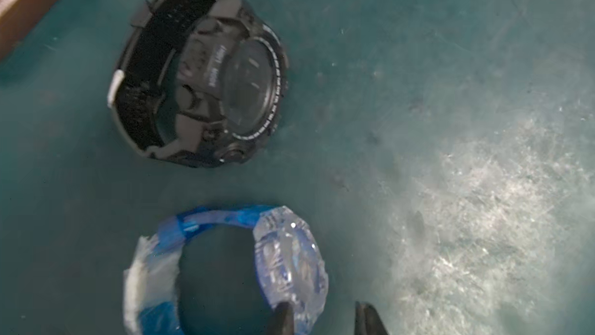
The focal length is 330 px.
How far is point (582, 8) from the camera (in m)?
0.15
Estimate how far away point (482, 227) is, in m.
0.14
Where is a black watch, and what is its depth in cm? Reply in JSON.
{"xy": [201, 31], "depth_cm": 11.0}
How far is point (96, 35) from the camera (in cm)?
16.0
